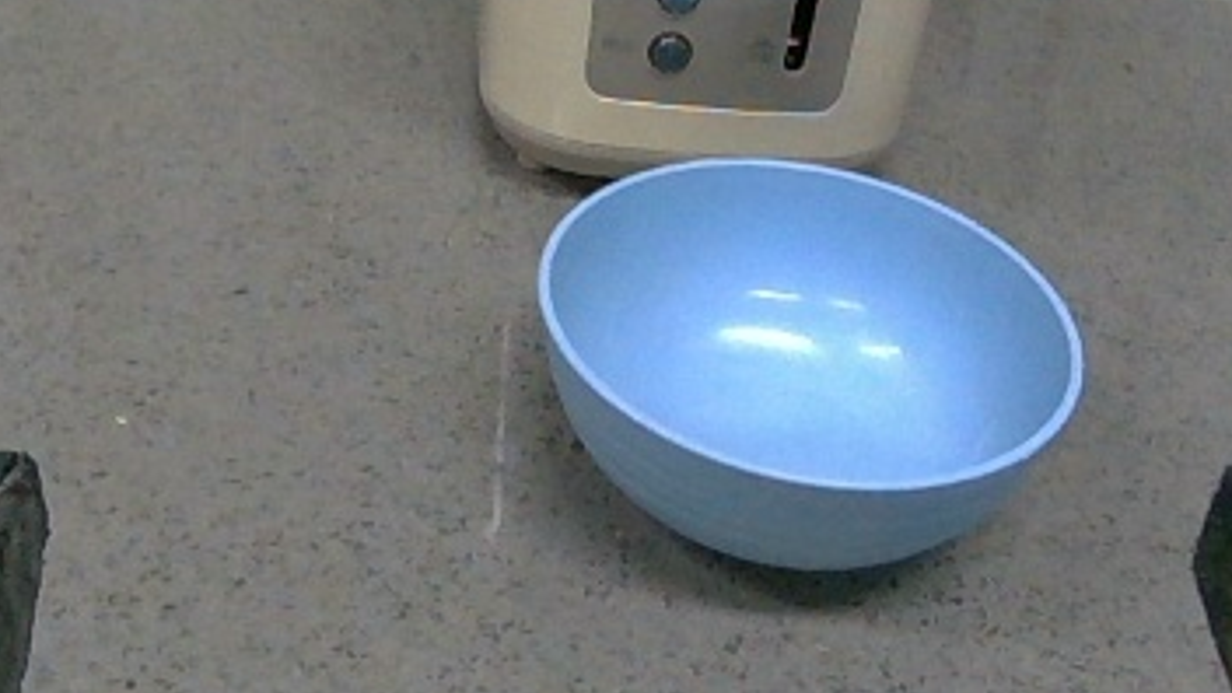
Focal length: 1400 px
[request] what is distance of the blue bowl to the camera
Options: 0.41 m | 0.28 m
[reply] 0.41 m
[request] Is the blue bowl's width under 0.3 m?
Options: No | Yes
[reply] Yes
